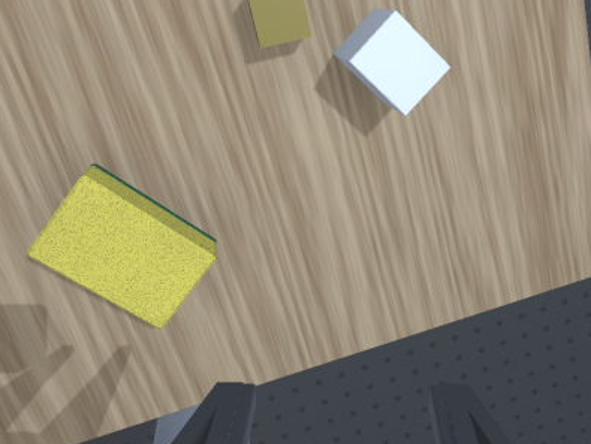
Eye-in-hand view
### what is distance of the block at column 392, row 60 to the camera
Approx. 36.6 cm.

### What's the range from the camera to the sponge at column 124, row 247?
Approx. 41.8 cm.

### Tell me whether the surface at column 470, row 192 is closer to the camera than the cube at column 279, row 15.
No.

### Compute the depth of the surface at column 256, row 251 in camera coordinates.
Approx. 46.7 cm.

